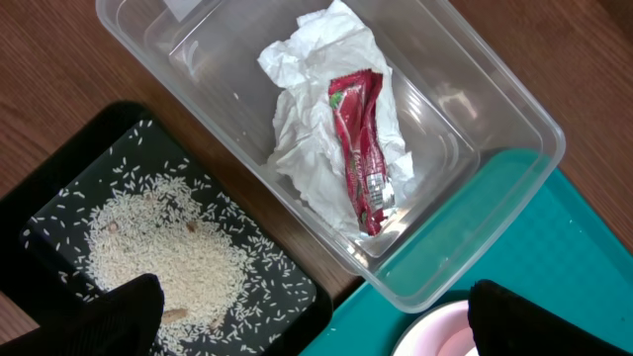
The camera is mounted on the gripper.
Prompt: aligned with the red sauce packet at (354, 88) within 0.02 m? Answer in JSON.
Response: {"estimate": false}

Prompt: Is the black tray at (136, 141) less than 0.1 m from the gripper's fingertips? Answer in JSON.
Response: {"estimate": false}

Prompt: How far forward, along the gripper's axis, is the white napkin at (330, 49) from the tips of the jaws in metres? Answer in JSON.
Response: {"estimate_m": 0.240}

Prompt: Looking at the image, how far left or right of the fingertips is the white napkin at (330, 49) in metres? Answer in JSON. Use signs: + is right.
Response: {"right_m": 0.012}

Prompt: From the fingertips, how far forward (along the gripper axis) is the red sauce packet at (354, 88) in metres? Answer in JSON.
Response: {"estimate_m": 0.209}

